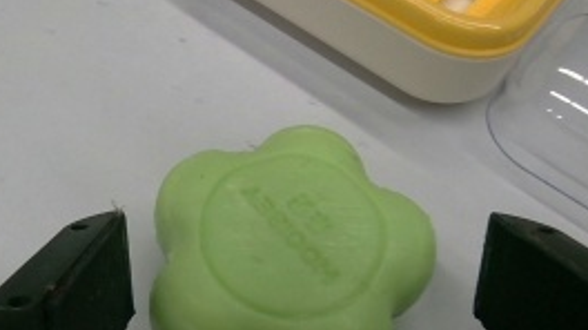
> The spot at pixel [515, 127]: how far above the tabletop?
~0mm.
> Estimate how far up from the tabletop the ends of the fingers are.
~22mm.
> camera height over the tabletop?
~124mm.
